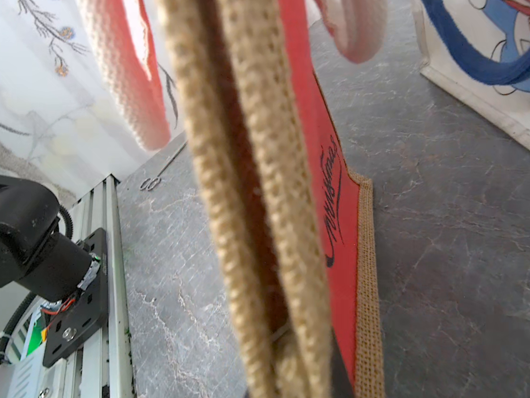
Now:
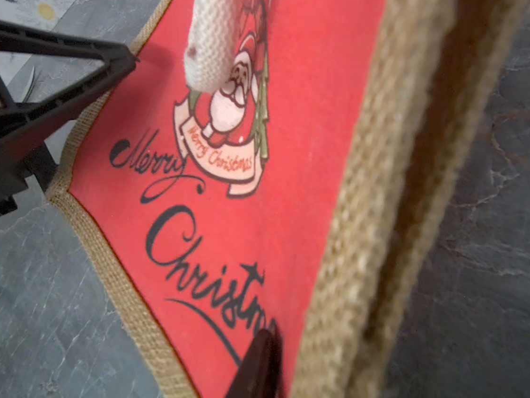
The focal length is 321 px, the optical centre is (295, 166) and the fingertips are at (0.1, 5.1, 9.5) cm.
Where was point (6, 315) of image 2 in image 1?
[153, 248]
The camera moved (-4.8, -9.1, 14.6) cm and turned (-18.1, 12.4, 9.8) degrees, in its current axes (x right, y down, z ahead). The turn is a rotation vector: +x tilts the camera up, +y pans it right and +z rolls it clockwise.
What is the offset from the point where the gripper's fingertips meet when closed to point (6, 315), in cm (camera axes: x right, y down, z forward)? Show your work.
Same point in image 1: (153, 248)
Lens distortion: small
With the camera's turn undone = (153, 248) rotated by (18.1, -12.4, -9.8) degrees = (78, 179)
Parallax in y = 179 − 315 = -136 px
Pixels from centre = 179 − 166 = 13 px
Depth = (focal length × move down − pixels from centre × move ahead) / parallax = (321 × (-9.1) − 13 × 14.6) / (-136) = (-2921.1 − 189.8) / (-136) = -3110.9 / (-136) = 22.9 cm
Right of the camera ≈ -20.8 cm
Down from the camera ≈ 10.0 cm
Offset = (right, down, depth) − fingertips = (-20.8, 10.0, 22.9) − (0.1, 5.1, 9.5) = (-20.9, 4.9, 13.4) cm
If I closed now, would that point be between the fingertips? no
